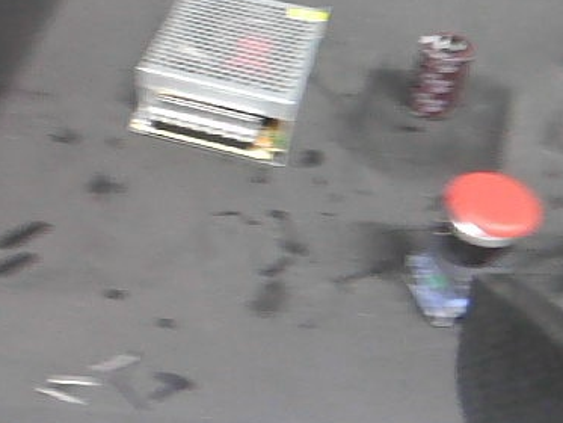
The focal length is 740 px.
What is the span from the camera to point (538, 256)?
0.441m

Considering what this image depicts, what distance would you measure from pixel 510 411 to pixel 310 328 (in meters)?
0.276

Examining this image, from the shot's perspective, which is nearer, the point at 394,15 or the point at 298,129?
the point at 298,129

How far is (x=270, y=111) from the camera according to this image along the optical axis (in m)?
0.445

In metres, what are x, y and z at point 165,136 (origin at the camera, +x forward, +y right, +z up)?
(0.466, -0.073, 0.047)

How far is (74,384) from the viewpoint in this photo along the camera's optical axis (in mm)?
349

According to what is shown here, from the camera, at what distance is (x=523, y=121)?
0.519 metres

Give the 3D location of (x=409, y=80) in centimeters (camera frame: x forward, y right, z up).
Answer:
(53.5, 9.0, 9.3)

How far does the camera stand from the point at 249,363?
369mm

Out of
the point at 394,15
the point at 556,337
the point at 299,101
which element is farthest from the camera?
the point at 394,15

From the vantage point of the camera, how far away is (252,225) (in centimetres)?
42.7

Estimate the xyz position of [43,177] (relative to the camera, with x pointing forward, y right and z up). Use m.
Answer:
(0.433, -0.142, 0.020)

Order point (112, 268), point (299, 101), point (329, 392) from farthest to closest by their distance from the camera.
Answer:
point (299, 101)
point (112, 268)
point (329, 392)

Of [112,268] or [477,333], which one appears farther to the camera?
[112,268]

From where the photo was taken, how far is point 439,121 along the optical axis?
509 mm

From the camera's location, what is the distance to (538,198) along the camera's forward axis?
47.1 centimetres

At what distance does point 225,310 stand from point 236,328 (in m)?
0.012

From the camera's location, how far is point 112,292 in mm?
385

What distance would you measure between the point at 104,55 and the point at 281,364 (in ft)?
0.878

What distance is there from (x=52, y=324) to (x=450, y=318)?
0.202 meters

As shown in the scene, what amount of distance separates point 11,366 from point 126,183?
0.424ft

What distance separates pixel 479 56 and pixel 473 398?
1.566ft
